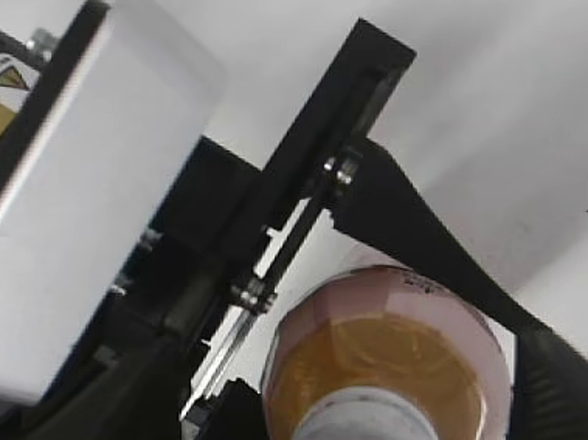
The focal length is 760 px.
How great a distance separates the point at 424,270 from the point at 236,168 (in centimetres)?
5.5

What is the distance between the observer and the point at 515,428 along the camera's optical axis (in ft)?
0.375

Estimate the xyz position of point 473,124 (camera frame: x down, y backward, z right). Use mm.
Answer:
(-43, -335, 80)

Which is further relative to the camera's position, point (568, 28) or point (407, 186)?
point (568, 28)

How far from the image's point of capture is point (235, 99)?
0.361 m

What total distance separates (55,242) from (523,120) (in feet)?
0.827

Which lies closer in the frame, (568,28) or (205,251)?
(205,251)

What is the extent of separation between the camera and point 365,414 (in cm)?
13.6

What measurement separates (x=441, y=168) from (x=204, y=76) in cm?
22.6

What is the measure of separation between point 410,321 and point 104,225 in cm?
7.8

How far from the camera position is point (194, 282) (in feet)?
0.571

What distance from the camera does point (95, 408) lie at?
0.313 ft

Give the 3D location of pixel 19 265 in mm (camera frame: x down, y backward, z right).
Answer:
(7, -125, -43)

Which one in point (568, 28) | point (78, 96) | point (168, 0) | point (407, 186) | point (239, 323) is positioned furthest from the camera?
point (168, 0)

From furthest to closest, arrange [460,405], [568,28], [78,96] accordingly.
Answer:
[568,28]
[460,405]
[78,96]

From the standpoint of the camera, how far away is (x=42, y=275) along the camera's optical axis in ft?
0.415

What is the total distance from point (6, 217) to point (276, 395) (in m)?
0.082

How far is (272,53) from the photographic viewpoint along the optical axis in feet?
1.165

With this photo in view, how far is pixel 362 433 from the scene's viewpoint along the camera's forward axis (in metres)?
0.133

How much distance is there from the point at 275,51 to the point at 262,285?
0.638 feet

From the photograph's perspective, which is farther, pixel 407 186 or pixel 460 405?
pixel 407 186

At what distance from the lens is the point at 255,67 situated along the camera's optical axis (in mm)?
358

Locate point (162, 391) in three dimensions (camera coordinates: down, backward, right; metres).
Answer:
(0.025, -0.111, -0.019)
